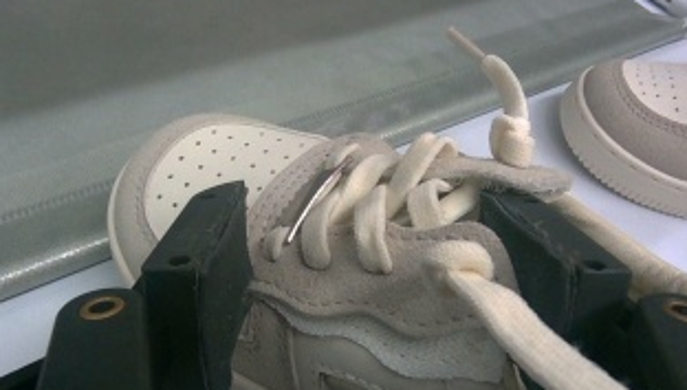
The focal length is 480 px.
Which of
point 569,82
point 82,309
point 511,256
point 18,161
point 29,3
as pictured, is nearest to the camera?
point 82,309

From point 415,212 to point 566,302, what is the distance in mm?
32

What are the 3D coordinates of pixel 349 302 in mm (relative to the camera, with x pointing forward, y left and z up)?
(90, -1, -20)

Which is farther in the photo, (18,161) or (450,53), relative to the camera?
(450,53)

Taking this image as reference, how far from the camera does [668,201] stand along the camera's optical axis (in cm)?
20.2

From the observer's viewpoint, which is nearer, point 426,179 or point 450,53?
point 426,179

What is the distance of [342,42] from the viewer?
241 mm

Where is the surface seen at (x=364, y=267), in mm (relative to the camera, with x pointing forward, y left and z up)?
(91, -4, -14)

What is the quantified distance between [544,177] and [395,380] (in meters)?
0.051

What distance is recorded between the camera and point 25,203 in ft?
0.507

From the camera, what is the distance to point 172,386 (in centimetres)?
7.2

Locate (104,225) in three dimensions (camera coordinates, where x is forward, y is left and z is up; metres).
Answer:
(0.154, 0.079, -0.010)

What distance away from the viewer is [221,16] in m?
0.238

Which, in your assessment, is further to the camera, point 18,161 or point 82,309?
point 18,161

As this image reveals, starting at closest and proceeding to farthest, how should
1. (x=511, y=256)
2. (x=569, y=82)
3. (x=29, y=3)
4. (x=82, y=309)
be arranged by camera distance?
(x=82, y=309)
(x=511, y=256)
(x=29, y=3)
(x=569, y=82)

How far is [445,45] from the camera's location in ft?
0.835

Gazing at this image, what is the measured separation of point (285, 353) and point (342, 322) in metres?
0.016

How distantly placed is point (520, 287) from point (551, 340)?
22mm

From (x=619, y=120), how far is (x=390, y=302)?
163 millimetres

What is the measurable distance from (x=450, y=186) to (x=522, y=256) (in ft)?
0.070

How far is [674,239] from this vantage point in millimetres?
201

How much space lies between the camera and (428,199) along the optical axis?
3.76 inches

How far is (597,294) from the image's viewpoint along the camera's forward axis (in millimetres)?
73
